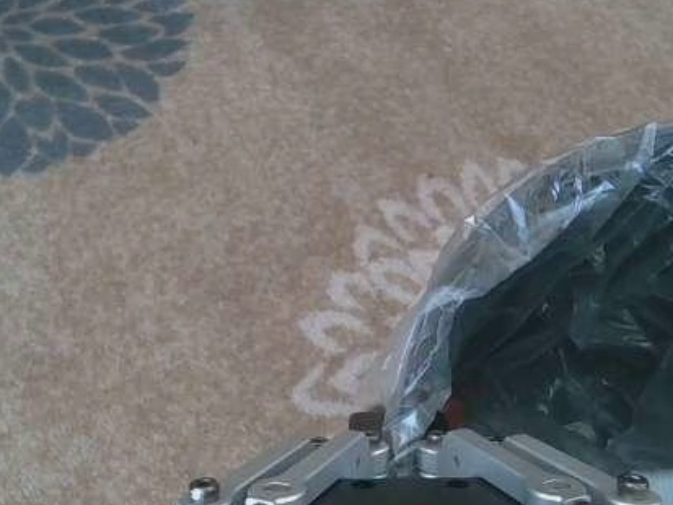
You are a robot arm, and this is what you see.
> Please report the distance between the lens and the spot at (295, 127). I need it in m.
0.613
> Is the spot at (147, 295) less than 0.68m out from the lens? Reply YES or NO.
YES
> Of the two, the spot at (215, 64) and the bag liner at (491, 267), which one is farther back?
spot at (215, 64)
> Estimate how far from the lens the spot at (274, 217) is. I need it in m.
0.560
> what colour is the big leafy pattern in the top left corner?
it's a dark bluish grey.
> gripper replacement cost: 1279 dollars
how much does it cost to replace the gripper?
replacing the gripper costs 1279 dollars.
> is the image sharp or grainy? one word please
grainy
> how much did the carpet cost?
i can't tell what the carpet cost from a photo.
